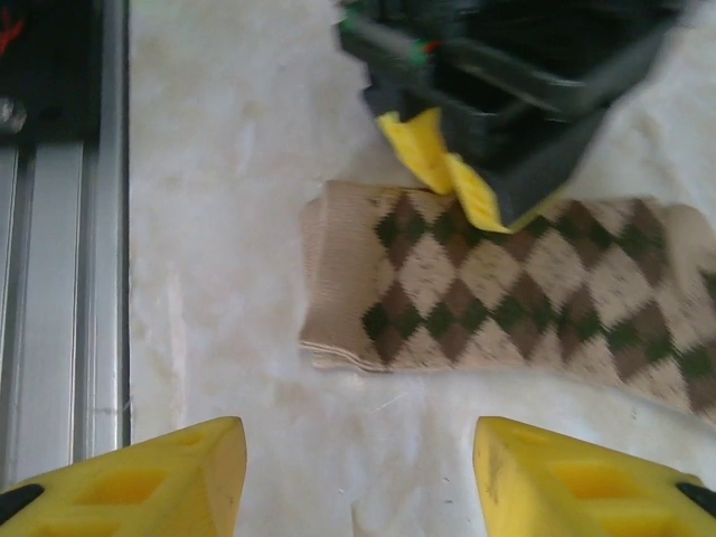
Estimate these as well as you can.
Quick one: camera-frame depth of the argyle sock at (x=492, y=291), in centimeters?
Roughly 18.0 centimeters from the viewpoint.
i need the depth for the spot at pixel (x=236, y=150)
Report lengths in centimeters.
21.4 centimeters.
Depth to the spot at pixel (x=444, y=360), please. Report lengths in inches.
7.0 inches or so.
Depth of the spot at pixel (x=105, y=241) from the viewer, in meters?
0.198 meters from the camera.
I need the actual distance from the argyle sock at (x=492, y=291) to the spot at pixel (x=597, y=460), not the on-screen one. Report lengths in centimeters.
Close to 11.2 centimeters.
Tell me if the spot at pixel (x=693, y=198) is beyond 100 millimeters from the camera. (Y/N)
Y
